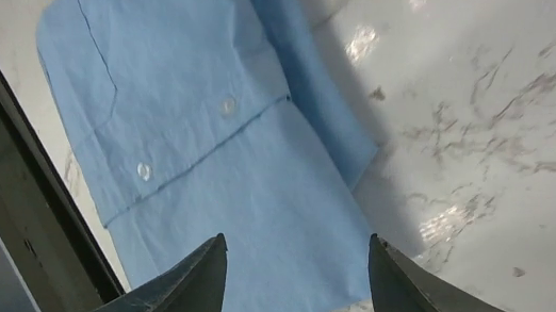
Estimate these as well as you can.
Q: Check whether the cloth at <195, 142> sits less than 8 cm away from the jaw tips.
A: no
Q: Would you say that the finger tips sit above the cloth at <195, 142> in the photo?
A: no
